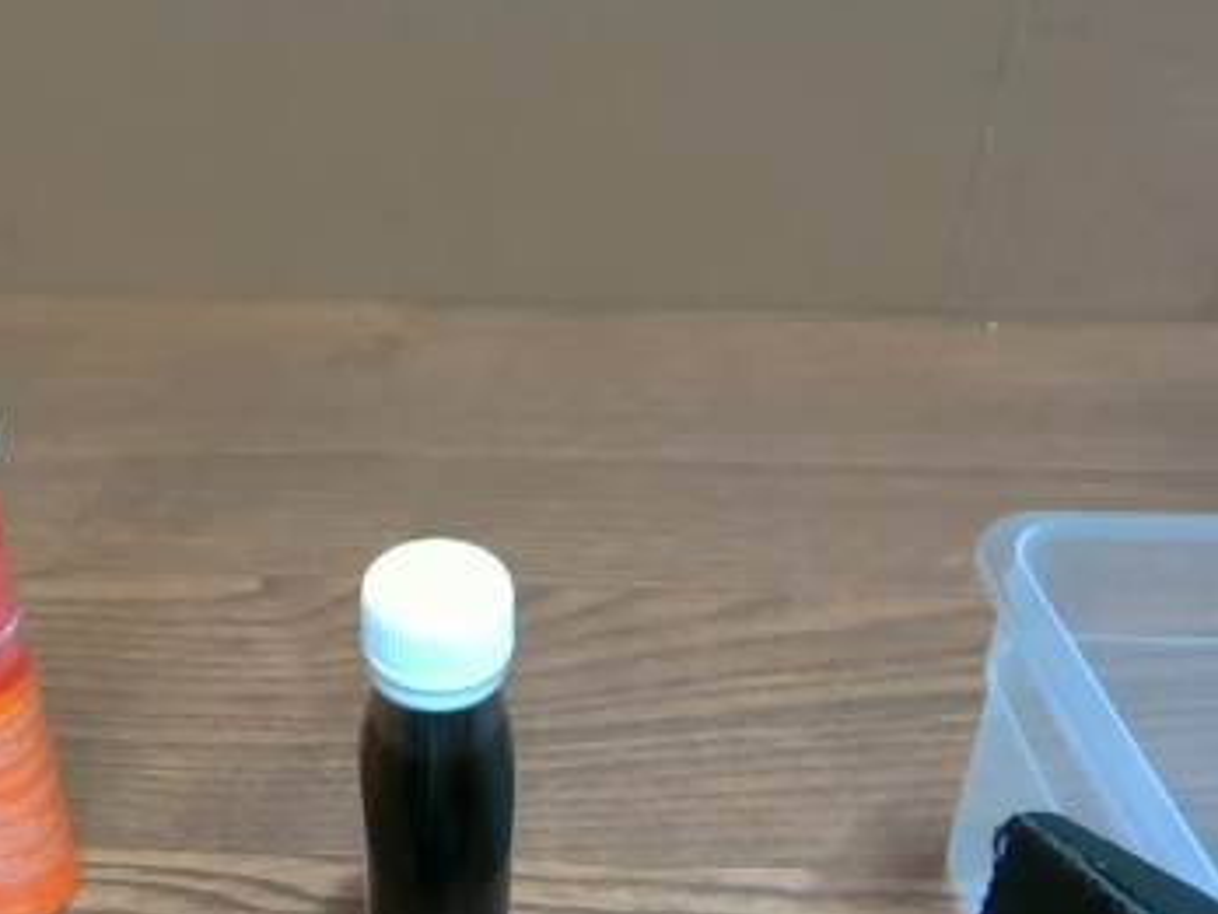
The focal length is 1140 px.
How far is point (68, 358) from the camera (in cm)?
55.4
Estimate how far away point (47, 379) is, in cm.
53.6
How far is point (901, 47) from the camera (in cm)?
54.0
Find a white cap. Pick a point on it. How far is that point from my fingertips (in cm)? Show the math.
Where the fingertips would meet: at (430, 853), depth ≈ 9.5 cm
White cap: at (432, 590), depth ≈ 21.4 cm
Forward = object depth - fingertip depth = 21.4 - 9.5 = 11.9 cm
Right of the fingertips ≈ -0.1 cm
Down from the fingertips ≈ -0.8 cm
Distance = √(forward² + right² + down²) = √(11.9² + (-0.1)² + (-0.8)²) = 11.9 cm
